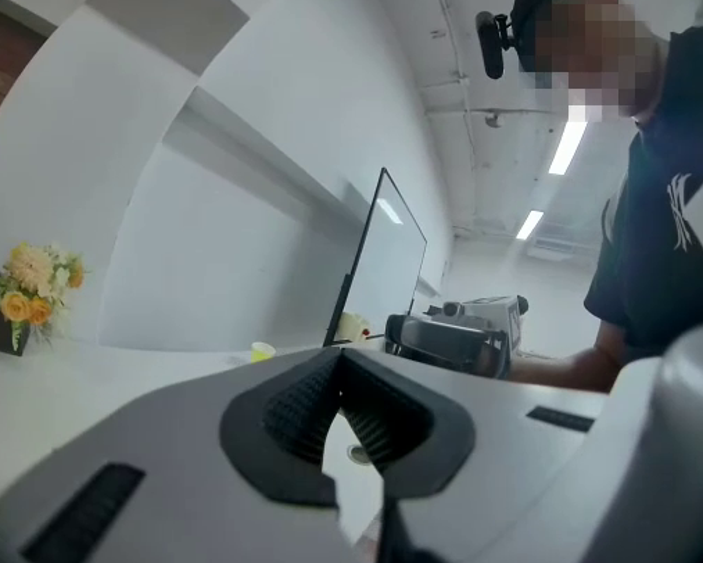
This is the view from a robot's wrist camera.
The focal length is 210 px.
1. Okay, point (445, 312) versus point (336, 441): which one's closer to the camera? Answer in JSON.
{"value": "point (445, 312)"}
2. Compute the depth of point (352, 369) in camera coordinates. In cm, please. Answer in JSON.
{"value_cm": 10.2}
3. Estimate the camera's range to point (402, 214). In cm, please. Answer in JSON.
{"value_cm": 125.4}
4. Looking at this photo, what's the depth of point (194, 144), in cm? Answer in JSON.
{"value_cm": 47.3}
